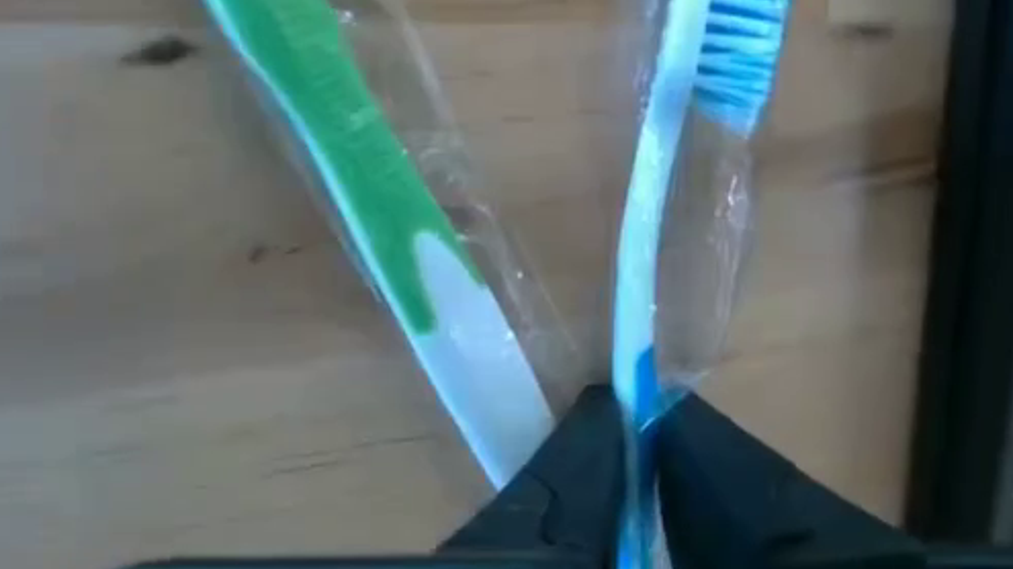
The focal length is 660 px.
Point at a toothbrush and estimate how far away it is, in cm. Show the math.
Location: (269, 7)
Opposite edges: (334, 208), (411, 162)
Span in the image = √((411 - 334)² + (208 - 162)²) = 90 px
Physical span ≈ 1.1 cm
Depth = focal length × physical span / span in the image = 660 × 1.1 / 90 = 8.1 cm
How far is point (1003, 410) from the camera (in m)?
0.114
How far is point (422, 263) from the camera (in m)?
0.086
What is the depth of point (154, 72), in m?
0.073
